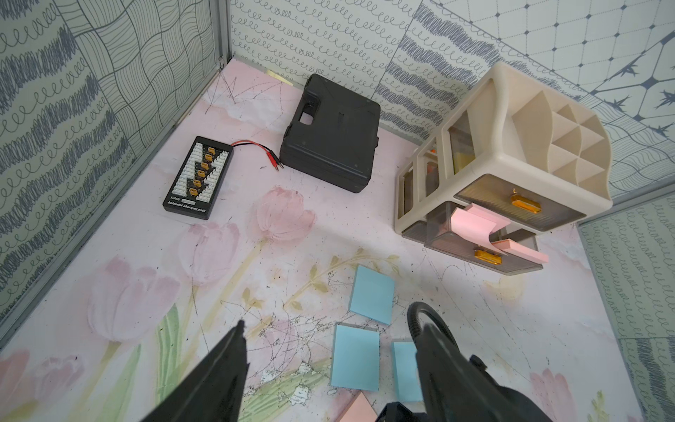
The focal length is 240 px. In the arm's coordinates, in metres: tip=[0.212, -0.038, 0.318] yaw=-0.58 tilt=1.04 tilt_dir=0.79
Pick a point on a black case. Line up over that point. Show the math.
Black case: pixel (329, 148)
Where the gripper would land: (266, 351)
Gap right in the image ~ 0.071 m
Gap up in the image ~ 0.324 m
Image right, in the arm's axes = (cos(yaw), sin(yaw)) = (cos(-0.58), sin(-0.58)) = (0.836, -0.548)
Image up, in the arm's axes = (-sin(yaw), cos(yaw)) = (0.548, 0.836)
Move = gap right * image right + gap up * image up = 0.071 * (0.836, -0.548) + 0.324 * (0.548, 0.836) = (0.237, 0.232) m
Goal = tip + move = (0.212, -0.038) + (0.237, 0.232) = (0.449, 0.194) m
Length of the move = sqrt(0.237**2 + 0.232**2) = 0.332 m
Lined up before moving (within 0.02 m)? 0.332 >= 0.02, so no
